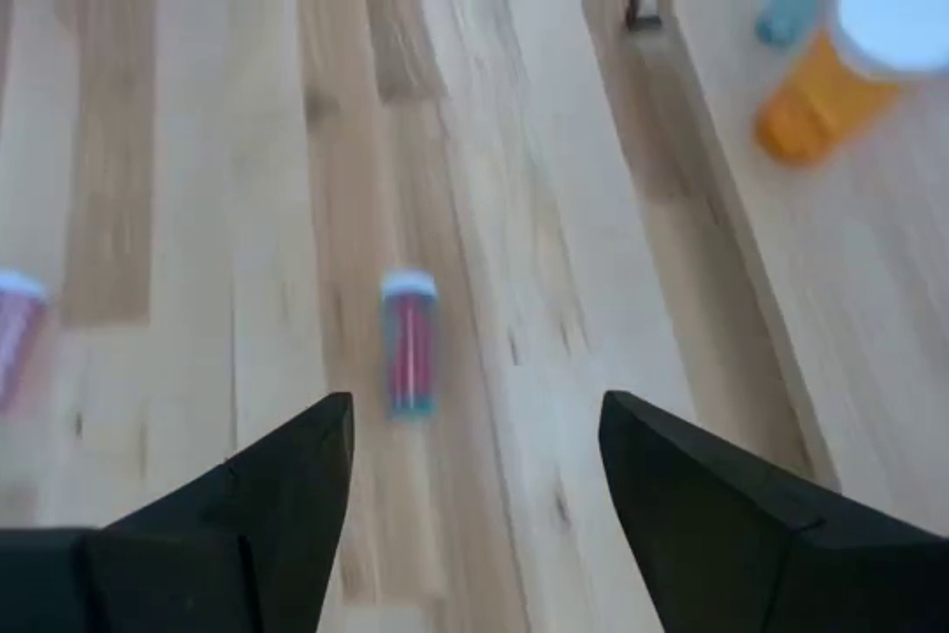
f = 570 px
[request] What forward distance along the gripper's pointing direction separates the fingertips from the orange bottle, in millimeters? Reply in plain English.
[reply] Along the gripper's pointing direction, the orange bottle lies ahead of the fingertips by 127mm.
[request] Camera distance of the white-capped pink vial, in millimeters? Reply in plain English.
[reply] The white-capped pink vial has a depth from the camera of 279mm.
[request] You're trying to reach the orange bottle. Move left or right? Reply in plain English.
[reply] Relative to my fingers, the orange bottle is on my right.
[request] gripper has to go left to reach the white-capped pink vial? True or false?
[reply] True
